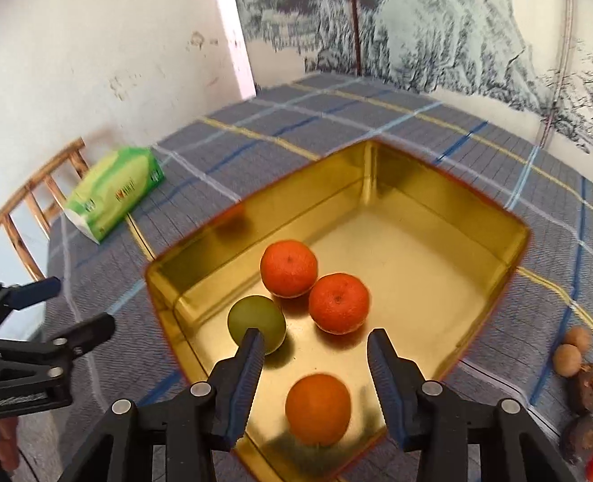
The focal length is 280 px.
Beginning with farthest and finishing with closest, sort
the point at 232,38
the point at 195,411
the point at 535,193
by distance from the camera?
1. the point at 232,38
2. the point at 535,193
3. the point at 195,411

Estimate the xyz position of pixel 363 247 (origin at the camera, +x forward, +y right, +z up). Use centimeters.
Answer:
(22.4, 5.5, -0.5)

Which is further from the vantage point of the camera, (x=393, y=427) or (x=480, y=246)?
(x=480, y=246)

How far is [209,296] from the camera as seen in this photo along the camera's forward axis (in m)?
0.212

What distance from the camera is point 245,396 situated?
76 mm

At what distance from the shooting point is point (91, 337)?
127mm

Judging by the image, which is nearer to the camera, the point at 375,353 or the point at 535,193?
the point at 375,353

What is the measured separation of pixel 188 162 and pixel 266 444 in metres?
0.368

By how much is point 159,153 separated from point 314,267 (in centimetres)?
38.5

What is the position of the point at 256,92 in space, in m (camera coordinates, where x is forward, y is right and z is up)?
(0.987, -0.165, 0.594)

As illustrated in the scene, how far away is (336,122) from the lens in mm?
399

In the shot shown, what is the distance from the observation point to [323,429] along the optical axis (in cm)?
11.2

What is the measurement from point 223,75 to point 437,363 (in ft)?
3.785

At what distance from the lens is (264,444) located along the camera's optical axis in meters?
0.133

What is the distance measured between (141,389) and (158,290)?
3.10 inches

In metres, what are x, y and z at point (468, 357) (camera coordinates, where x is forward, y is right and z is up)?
(0.147, 0.115, -0.076)

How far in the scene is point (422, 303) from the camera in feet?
0.595

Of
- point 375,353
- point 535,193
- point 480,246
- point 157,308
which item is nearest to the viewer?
point 375,353

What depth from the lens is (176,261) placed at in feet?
0.638

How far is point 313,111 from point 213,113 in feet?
0.709

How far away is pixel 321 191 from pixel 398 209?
0.075 metres

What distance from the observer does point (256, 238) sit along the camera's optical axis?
0.780 feet

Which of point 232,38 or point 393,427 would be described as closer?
point 393,427
